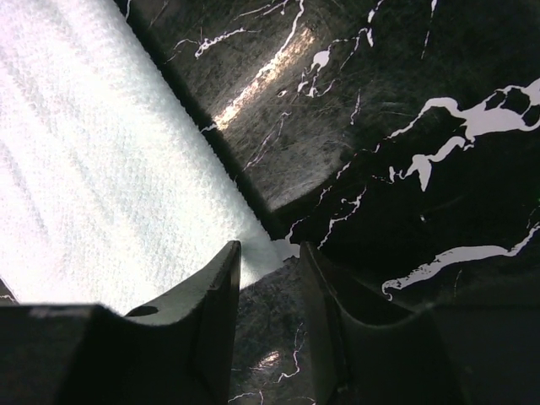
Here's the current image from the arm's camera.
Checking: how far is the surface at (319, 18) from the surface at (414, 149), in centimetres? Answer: Close to 6.1cm.
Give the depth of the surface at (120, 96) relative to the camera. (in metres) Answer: 0.171m, roughly.
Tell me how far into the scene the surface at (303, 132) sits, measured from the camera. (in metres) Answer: Around 0.139m.
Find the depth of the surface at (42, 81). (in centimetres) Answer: 19.3cm or so.
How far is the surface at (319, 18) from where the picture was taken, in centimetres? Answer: Its depth is about 12.5cm.
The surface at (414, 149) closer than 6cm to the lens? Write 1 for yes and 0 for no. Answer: 0
